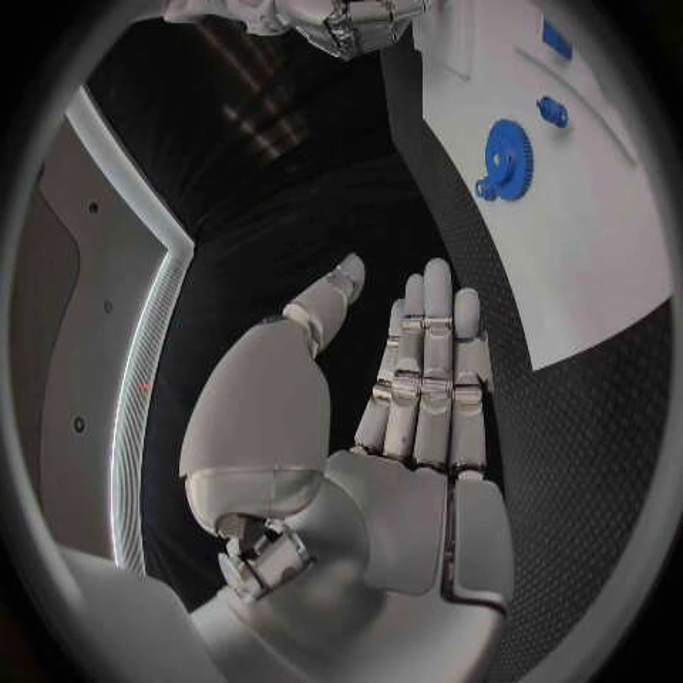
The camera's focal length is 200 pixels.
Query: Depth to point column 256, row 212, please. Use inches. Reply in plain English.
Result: Seen from the camera, point column 256, row 212 lies at a depth of 47.1 in.
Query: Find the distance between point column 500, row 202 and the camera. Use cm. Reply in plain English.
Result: From the lens, point column 500, row 202 is about 14.2 cm away.
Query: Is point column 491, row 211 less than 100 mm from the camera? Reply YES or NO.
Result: NO.
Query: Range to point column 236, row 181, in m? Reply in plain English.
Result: The distance from the camera to point column 236, row 181 is 1.070 m.
